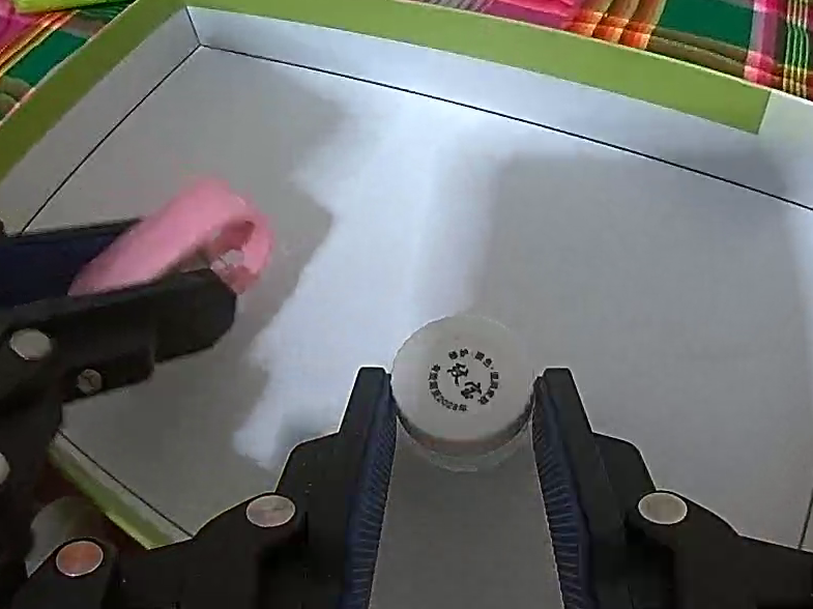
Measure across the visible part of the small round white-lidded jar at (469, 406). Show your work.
Actual size ≈ 3.0 cm
Edge pixels: (445, 318), (486, 467)
Size in pixels = √((486 - 445)² + (467 - 318)²) = 155 px
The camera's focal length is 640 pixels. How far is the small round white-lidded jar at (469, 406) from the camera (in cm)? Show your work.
Depth = focal length × actual size / size in pixels = 640 × 3.0 / 155 = 12.4 cm
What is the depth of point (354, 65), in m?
0.203
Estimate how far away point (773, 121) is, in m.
0.146
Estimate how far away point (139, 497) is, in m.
0.125
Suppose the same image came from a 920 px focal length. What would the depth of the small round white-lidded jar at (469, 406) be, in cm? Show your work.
Depth = focal length × actual size / size in pixels = 920 × 3.0 / 155 = 17.8 cm
